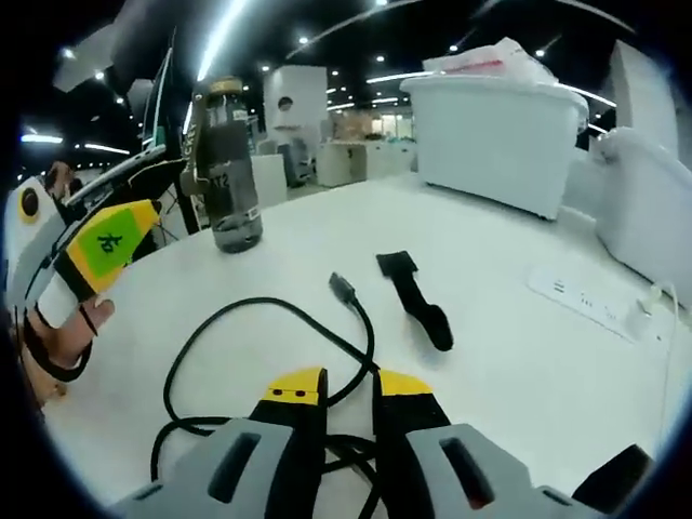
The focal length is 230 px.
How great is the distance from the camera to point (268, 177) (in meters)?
1.72

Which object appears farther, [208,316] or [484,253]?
[484,253]

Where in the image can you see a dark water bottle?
(228, 172)

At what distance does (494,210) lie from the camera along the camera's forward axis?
0.40 metres

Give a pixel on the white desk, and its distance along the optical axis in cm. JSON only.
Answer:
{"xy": [507, 357], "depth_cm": 12.7}

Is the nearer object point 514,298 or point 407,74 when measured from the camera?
point 514,298

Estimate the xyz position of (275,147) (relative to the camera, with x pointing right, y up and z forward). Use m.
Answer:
(-1.222, 1.701, 3.003)

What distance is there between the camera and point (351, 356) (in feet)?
0.47

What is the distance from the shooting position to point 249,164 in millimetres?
245

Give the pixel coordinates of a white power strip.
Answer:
(589, 296)

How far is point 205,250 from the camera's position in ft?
0.94

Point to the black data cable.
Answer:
(221, 308)

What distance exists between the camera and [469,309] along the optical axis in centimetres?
17.3

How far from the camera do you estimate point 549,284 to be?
0.621ft

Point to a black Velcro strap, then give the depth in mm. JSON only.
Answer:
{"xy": [416, 296], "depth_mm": 188}

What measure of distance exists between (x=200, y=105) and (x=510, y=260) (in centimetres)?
40.5

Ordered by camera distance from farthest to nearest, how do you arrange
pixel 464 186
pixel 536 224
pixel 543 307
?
pixel 464 186 → pixel 536 224 → pixel 543 307

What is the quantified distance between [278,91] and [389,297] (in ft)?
16.46

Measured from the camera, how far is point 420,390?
0.269 feet

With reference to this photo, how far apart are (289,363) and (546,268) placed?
0.994 ft

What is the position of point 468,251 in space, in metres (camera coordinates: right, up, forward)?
(0.138, 0.011, 0.257)

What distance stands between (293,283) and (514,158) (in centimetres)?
45.7
